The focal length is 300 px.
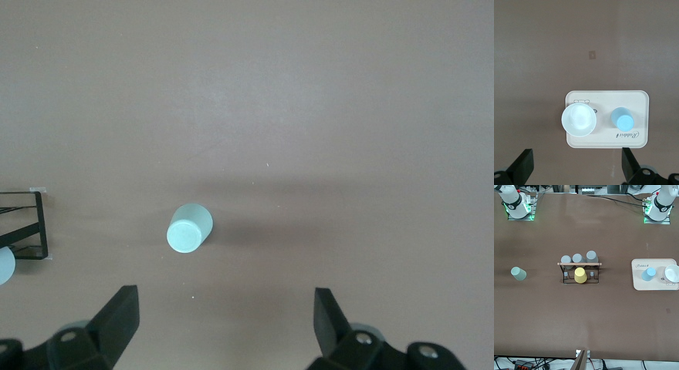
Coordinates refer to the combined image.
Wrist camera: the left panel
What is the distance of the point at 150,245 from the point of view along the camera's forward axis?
1.878ft

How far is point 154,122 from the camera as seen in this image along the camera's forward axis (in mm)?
535

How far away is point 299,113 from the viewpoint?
1.729ft

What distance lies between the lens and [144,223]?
0.566m

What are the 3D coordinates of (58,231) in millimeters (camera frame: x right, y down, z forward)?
(-368, 86, 571)

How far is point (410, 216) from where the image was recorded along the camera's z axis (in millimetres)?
553

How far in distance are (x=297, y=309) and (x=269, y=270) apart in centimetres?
9.8

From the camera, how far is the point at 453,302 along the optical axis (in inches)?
22.80

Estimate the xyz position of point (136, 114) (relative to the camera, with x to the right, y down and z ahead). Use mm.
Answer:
(-202, -129, 533)

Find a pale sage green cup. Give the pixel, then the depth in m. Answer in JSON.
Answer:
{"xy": [188, 228], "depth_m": 0.477}

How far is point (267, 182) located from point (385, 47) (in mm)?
307

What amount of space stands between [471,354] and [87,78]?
2.975 ft

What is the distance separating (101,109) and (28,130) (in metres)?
0.145

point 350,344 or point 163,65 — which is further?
point 163,65

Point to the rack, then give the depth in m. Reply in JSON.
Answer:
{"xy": [33, 226], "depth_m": 0.550}

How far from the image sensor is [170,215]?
562mm

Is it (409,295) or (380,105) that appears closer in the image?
(380,105)

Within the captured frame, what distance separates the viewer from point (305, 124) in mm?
530
